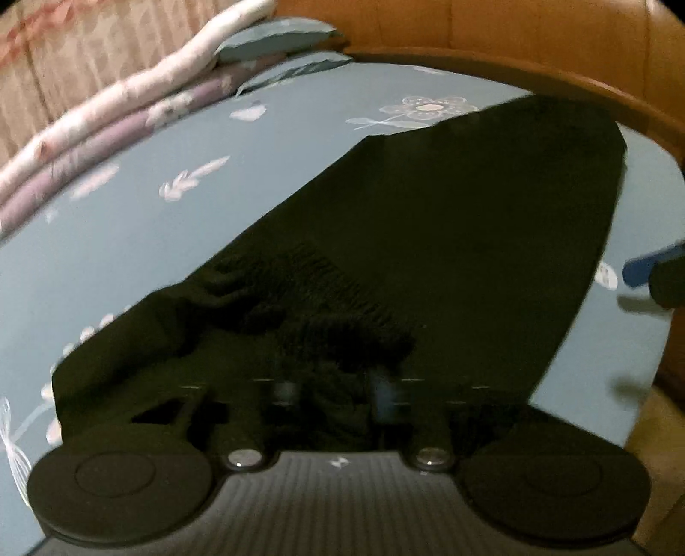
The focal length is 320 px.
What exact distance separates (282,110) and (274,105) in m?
0.07

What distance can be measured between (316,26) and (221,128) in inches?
25.81

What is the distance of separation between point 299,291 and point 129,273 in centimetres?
20.5

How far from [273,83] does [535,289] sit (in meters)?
0.98

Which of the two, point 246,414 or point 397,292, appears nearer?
point 246,414

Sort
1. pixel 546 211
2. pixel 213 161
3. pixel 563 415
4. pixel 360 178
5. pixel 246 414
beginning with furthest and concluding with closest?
pixel 213 161 → pixel 360 178 → pixel 546 211 → pixel 563 415 → pixel 246 414

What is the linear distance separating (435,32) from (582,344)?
34.62 inches

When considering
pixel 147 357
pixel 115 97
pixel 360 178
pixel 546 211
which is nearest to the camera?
pixel 147 357

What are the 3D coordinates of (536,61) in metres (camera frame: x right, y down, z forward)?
(0.436, -0.504, 0.465)

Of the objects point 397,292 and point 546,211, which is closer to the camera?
point 397,292

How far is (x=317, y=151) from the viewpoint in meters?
0.38

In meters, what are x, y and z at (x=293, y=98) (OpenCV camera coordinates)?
(-0.102, -0.432, 0.621)

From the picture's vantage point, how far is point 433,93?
1.739 ft

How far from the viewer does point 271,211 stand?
0.27 metres

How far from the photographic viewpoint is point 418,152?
0.997 feet

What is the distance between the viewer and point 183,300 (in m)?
0.17

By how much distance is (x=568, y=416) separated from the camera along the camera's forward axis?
5.07 inches

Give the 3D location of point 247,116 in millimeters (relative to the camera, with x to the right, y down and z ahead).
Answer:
(-188, -358, 568)

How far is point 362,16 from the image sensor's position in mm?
770

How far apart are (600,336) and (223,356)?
0.768 feet

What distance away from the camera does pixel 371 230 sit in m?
0.24

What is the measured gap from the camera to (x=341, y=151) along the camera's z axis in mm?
365

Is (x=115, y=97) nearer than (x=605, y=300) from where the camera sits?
No
